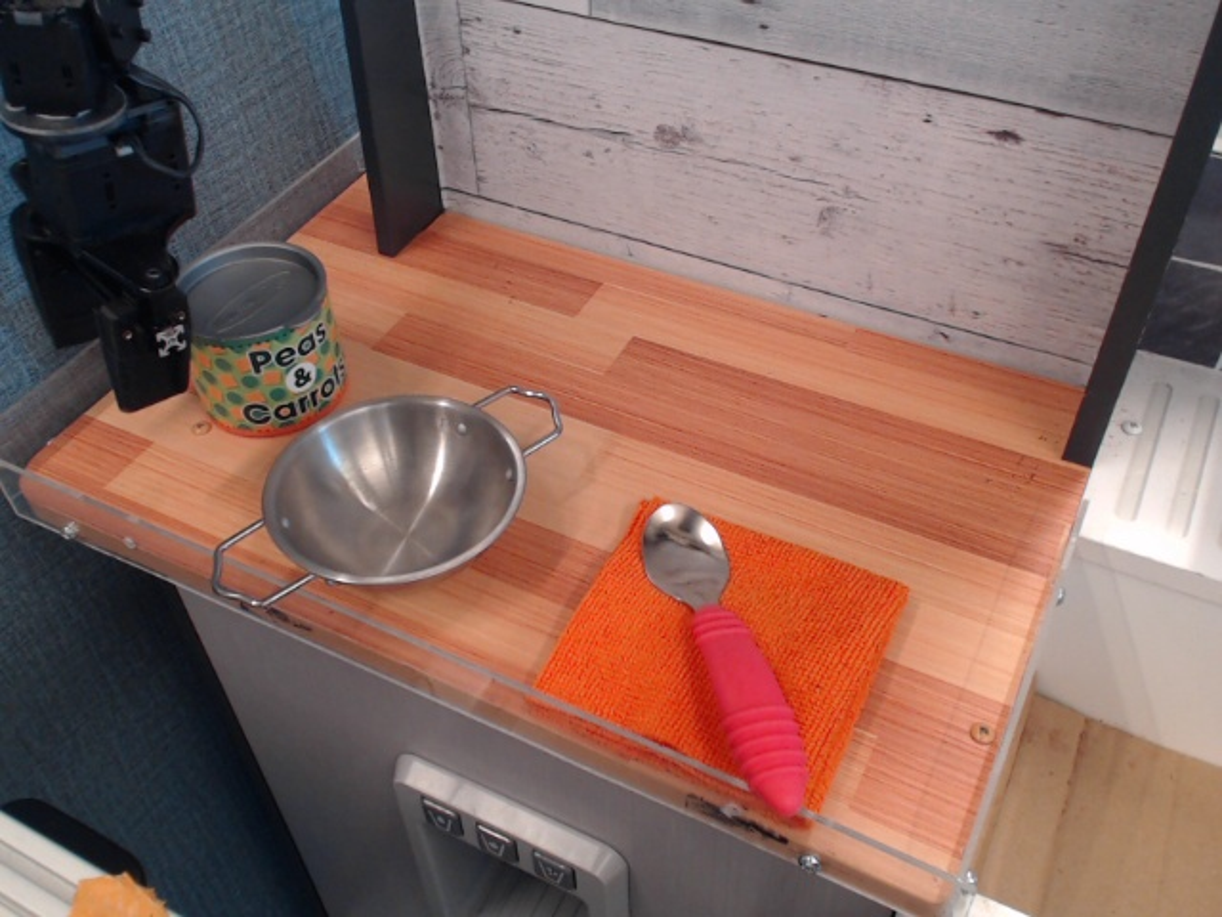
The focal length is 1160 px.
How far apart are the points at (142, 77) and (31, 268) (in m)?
0.09
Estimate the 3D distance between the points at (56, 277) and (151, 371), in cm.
5.8
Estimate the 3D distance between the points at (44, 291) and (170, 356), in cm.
6.0
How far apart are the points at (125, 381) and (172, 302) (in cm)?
3.5
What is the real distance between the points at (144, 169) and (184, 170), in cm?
1.5
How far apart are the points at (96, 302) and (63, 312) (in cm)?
1.3
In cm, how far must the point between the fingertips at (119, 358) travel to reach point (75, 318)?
2.6
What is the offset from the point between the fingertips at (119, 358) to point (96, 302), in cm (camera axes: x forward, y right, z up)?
0.9, -1.3, 2.3
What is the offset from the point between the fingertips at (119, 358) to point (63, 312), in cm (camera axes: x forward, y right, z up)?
0.1, -2.2, 1.8
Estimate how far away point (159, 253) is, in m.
0.40
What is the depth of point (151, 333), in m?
0.40
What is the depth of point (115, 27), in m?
0.37
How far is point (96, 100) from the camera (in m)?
0.38
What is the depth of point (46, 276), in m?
0.44
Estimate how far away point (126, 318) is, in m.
0.40
